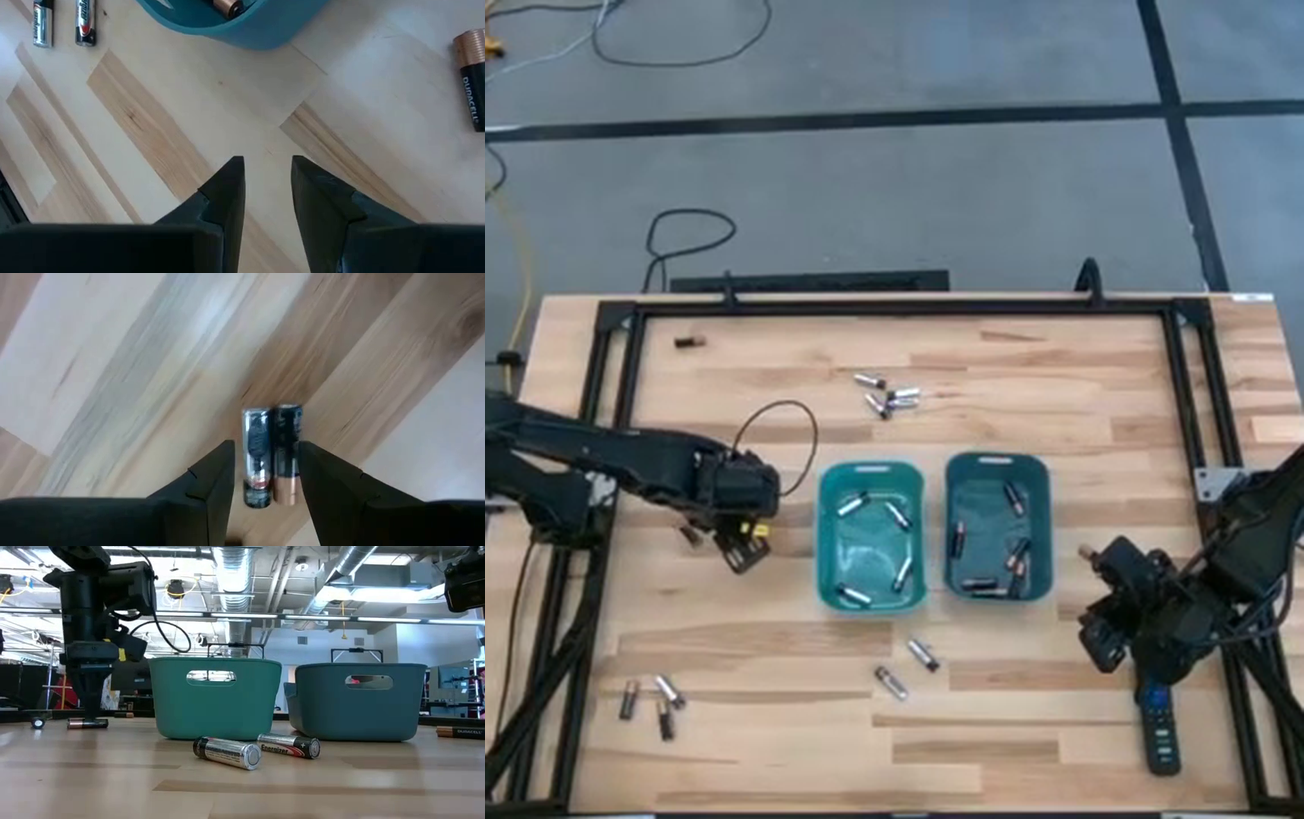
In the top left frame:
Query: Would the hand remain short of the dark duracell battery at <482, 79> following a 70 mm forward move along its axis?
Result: No
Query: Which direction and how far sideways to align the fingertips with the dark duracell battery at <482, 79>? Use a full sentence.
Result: Centering the tool tip on the dark duracell battery at <482, 79> calls for a sideways translation of 10.4 cm right.
